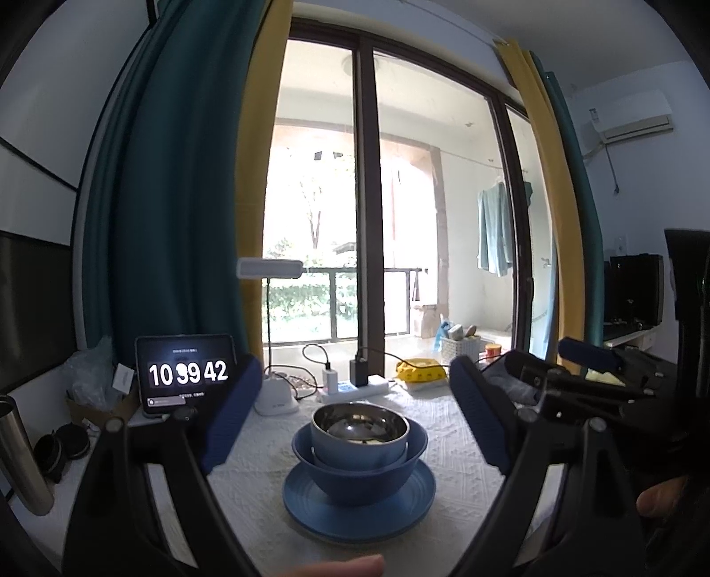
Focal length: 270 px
Query: Would you say pixel (343, 88) sits under 200 cm away from the camera?
Result: yep
Query: Where along the depth axis is pixel (534, 110), counting from the camera, in centimeters?
Result: 98.1 cm
Query: Guess how far pixel (353, 72) is from the lens. [centimeters]
Result: 85.2 cm
Query: Taking 30 cm as the threshold, is pixel (310, 398) beyond it from the camera?
Result: yep
